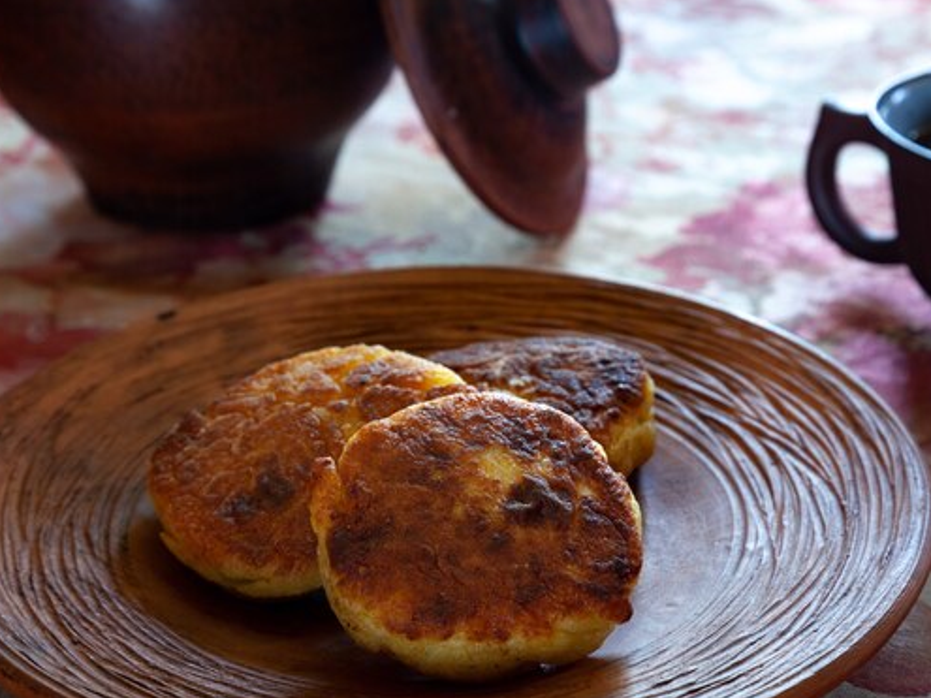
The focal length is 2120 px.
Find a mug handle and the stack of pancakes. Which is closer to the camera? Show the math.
Mug handle: pixel (828, 183), depth: about 67.9 cm
Stack of pancakes: pixel (424, 495), depth: about 45.3 cm
Depths: 45.3 < 67.9
Answer: stack of pancakes
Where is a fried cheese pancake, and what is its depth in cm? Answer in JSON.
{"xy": [478, 539], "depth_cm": 44.7}
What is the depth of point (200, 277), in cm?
71.9
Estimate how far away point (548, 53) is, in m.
0.69
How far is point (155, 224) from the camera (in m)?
0.76
